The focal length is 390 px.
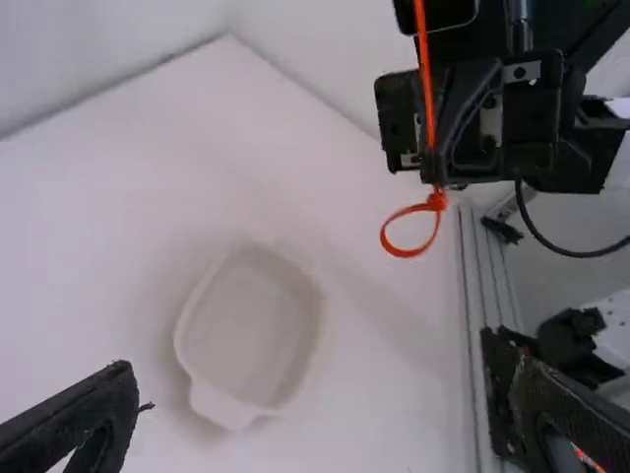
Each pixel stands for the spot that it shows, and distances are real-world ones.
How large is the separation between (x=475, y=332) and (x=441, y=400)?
0.15 meters

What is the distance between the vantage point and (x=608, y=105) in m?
0.30

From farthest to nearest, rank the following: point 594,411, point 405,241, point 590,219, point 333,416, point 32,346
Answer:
point 590,219
point 405,241
point 333,416
point 32,346
point 594,411

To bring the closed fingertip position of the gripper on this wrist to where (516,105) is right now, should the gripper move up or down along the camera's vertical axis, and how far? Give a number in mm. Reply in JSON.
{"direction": "up", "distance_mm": 110}

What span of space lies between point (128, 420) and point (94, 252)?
0.36 metres

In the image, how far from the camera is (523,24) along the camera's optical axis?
0.23 m

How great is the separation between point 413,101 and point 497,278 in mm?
630

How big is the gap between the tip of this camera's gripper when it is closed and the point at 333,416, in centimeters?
37.1

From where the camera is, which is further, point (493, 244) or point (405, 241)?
point (493, 244)

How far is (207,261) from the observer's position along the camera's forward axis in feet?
1.53

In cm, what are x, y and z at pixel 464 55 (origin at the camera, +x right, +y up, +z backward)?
(8.3, 10.8, -22.4)

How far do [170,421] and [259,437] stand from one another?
0.09m

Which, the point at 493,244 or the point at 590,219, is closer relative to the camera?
the point at 493,244

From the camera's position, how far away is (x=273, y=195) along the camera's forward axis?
0.61m

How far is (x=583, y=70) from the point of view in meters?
0.26

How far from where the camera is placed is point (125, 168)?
48.6 cm

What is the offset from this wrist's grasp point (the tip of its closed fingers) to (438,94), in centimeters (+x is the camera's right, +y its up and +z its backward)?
(5.6, 10.6, -9.4)

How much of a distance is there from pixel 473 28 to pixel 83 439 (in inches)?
9.76

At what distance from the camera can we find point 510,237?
88.8 centimetres

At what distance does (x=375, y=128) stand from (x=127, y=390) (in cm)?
91.8

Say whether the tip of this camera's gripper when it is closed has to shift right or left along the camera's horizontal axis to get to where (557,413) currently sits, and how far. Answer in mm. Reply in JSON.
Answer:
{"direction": "right", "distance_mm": 47}

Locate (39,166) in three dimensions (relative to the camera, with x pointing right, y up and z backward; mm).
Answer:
(-317, 83, -425)

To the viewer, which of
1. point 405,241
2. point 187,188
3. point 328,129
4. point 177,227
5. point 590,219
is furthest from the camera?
point 590,219

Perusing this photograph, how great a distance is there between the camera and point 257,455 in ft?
1.18

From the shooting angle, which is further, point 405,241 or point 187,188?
point 405,241

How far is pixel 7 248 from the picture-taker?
1.165 feet

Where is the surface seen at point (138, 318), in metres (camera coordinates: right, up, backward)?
(-0.184, -0.078, -0.381)
